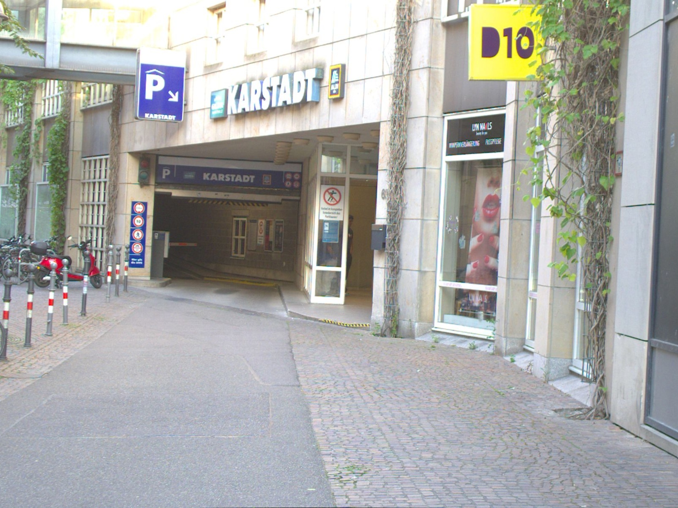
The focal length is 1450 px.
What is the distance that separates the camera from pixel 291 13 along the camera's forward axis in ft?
86.8

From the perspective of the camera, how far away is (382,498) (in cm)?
830

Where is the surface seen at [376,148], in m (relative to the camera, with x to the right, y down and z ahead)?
(0.71, -2.01, 27.75)

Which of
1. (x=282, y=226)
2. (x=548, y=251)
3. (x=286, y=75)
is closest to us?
(x=548, y=251)

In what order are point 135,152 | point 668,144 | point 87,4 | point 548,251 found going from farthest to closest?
point 135,152 → point 87,4 → point 548,251 → point 668,144

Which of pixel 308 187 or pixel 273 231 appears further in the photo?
pixel 273 231

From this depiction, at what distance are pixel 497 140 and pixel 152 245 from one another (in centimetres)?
1682

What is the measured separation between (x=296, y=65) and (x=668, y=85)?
625 inches

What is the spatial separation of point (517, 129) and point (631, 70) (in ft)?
21.4

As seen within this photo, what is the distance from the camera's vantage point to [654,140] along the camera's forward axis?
11.1 metres

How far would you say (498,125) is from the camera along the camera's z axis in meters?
20.1

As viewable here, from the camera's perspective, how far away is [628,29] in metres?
12.2

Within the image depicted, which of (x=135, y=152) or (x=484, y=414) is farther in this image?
(x=135, y=152)

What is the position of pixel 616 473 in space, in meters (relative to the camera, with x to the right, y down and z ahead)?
(1.79, 1.41, 9.41)

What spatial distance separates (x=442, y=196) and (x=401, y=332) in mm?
2135

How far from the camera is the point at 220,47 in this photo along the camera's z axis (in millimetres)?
30307

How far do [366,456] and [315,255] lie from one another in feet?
76.4

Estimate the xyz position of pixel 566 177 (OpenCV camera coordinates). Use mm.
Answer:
(2407, -805, 15387)

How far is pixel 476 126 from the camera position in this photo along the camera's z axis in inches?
822

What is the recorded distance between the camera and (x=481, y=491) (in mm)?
8646

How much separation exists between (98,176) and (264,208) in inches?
188

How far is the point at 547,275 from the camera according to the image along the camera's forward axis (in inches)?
715

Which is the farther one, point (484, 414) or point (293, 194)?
point (293, 194)
